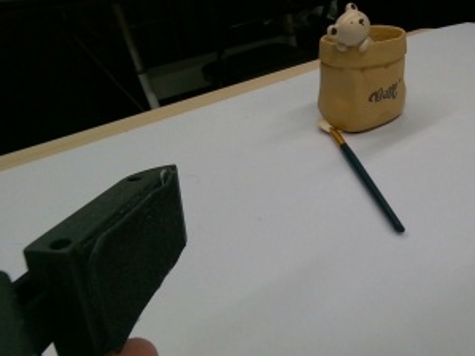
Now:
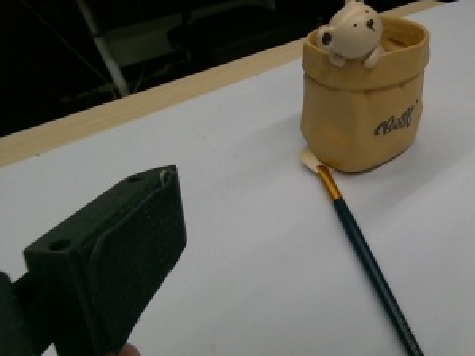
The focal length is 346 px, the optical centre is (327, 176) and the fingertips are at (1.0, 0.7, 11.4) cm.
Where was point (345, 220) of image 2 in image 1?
[350, 156]
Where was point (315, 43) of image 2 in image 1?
[327, 38]
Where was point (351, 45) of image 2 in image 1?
[350, 36]
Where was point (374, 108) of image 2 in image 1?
[367, 81]
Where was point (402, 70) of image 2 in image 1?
[386, 55]
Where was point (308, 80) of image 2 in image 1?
[323, 65]
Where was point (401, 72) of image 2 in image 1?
[385, 56]
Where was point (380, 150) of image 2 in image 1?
[374, 114]
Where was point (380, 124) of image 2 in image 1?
[372, 93]
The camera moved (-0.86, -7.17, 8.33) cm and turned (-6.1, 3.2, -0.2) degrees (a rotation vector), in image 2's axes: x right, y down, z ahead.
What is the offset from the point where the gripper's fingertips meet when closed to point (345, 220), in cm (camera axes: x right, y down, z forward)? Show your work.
Same point in image 1: (350, 156)
Lens distortion: small
With the camera's turn undone = (350, 156) rotated by (6.1, -3.2, 0.2) degrees = (331, 119)
Shift in y = 119 − 220 = -101 px
Pixels from centre = 119 − 176 = -57 px
Depth = (focal length × move down − pixels from centre × move ahead) ÷ shift = (346 × (-7.17) − (-57) × 8.33) ÷ (-101) = (-2480.82 − (-474.81)) ÷ (-101) = -2006.01 ÷ (-101) = 19.9 cm
Right of the camera = (x − centre x) × depth ÷ focal length = (345 − 327) × 19.9 ÷ 346 = 1.0 cm
Down from the camera = (y − centre y) × depth ÷ focal length = (220 − 176) × 19.9 ÷ 346 = 2.5 cm
Offset = (right, down, depth) − fingertips = (1.0, 2.5, 19.9) − (1.0, 0.7, 11.4) = (0.0, 1.8, 8.5) cm
If I closed now, would that point be between the fingertips? no
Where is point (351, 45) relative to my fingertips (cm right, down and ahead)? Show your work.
Same point in image 1: (350, 36)
Lens distortion: small
With the camera's turn undone = (350, 36) rotated by (6.1, -3.2, 0.2) degrees = (332, -9)
Shift in y = -9 − 45 = -54 px
Pixels from centre = -9 − 176 = -185 px
Depth = (focal length × move down − pixels from centre × move ahead) ÷ shift = (346 × (-7.17) − (-185) × 8.33) ÷ (-54) = (-2480.82 − (-1541.05)) ÷ (-54) = -939.77 ÷ (-54) = 17.4 cm
Right of the camera = (x − centre x) × depth ÷ focal length = (351 − 327) × 17.4 ÷ 346 = 1.2 cm
Down from the camera = (y − centre y) × depth ÷ focal length = (45 − 176) × 17.4 ÷ 346 = -6.6 cm
Offset = (right, down, depth) − fingertips = (1.2, -6.6, 17.4) − (1.0, 0.7, 11.4) = (0.2, -7.3, 6.0) cm
If I closed now, would that point be between the fingertips? no
